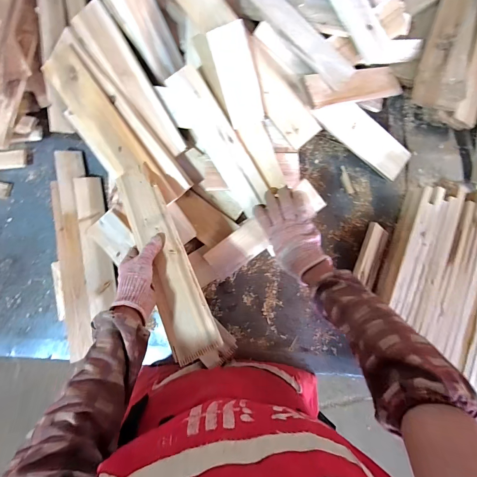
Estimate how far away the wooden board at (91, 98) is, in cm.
62.2
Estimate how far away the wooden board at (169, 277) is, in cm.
52.2
